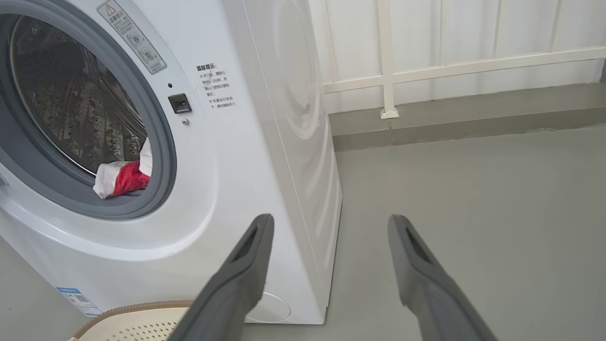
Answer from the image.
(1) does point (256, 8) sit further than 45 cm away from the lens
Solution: no
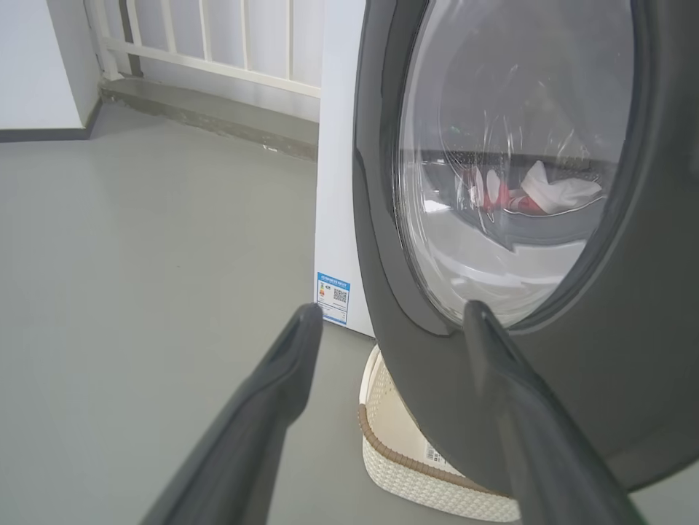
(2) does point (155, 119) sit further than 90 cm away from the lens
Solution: yes
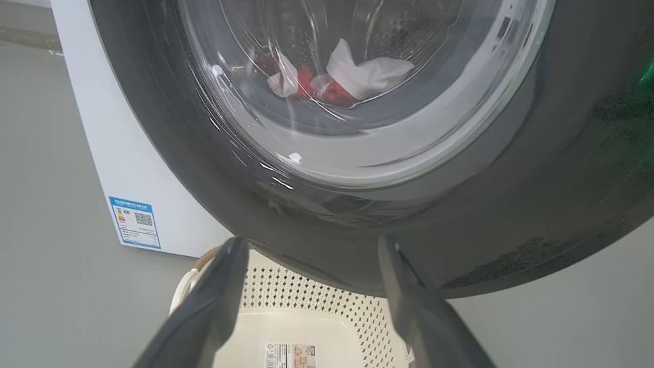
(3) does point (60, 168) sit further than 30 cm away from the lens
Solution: yes
